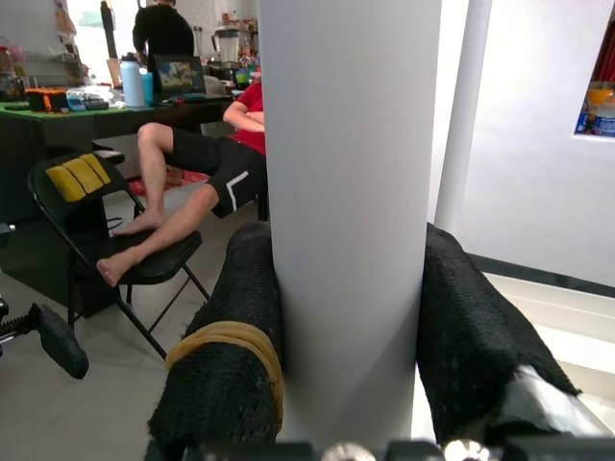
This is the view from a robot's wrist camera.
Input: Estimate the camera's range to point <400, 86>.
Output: 61 millimetres
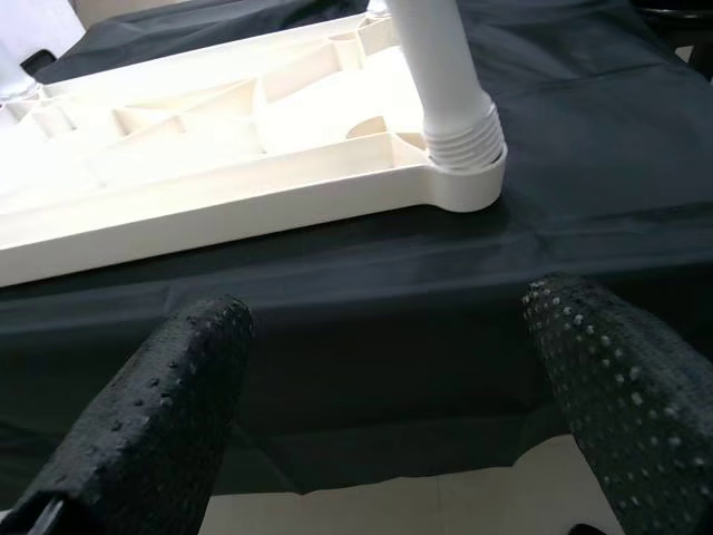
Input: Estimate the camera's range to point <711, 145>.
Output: 340 millimetres
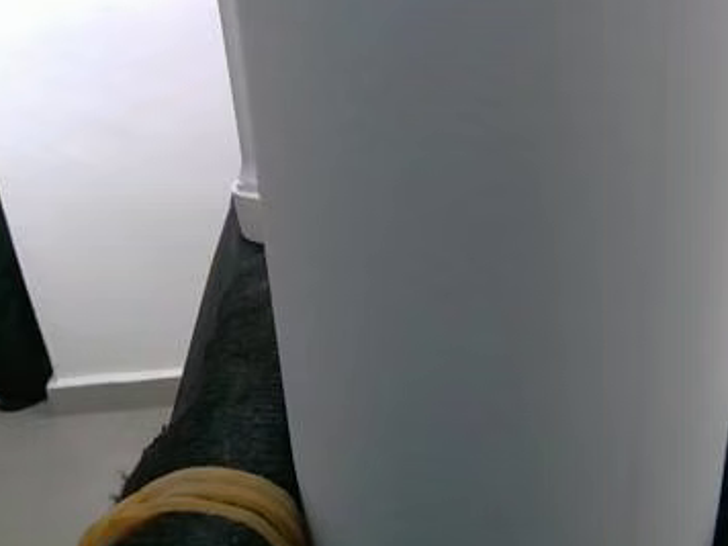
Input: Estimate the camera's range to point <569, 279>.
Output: 54 millimetres
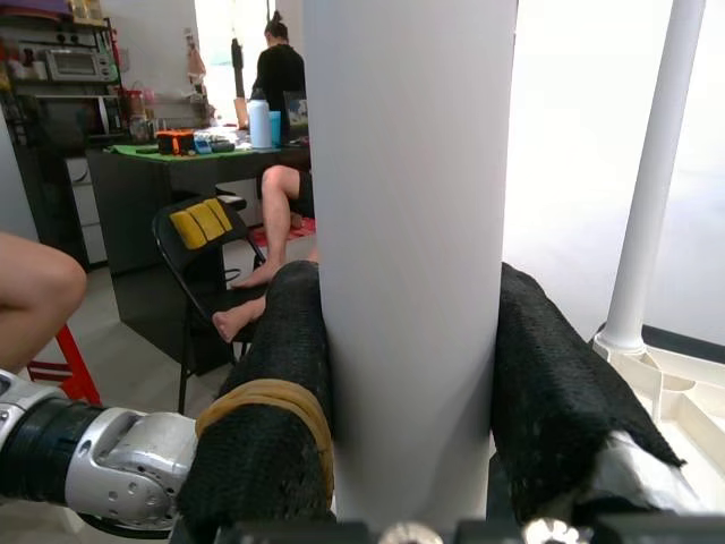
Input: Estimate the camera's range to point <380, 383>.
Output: 71 millimetres
